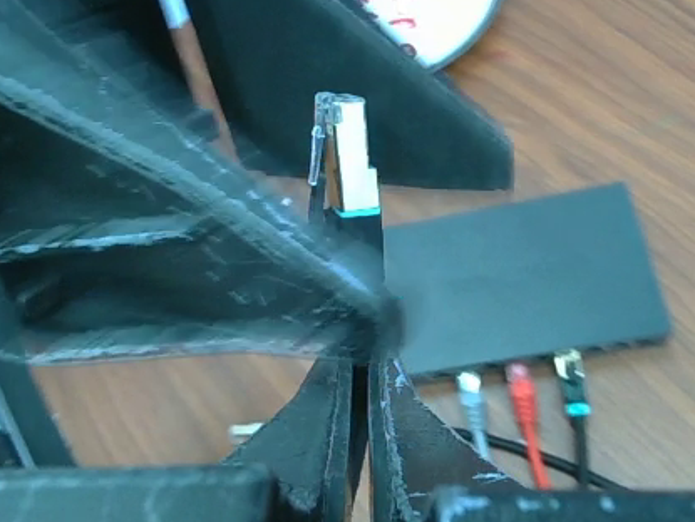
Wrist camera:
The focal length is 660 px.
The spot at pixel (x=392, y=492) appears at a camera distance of 7.3 centimetres.
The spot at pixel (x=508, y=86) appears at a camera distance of 47.7 centimetres.
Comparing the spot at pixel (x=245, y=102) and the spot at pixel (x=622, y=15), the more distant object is the spot at pixel (x=622, y=15).
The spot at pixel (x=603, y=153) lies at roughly 43.5 centimetres from the camera.
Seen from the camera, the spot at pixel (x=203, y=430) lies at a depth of 41.7 centimetres.
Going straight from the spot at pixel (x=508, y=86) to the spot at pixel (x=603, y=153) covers 8.7 centimetres.
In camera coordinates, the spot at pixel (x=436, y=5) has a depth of 51.6 centimetres.
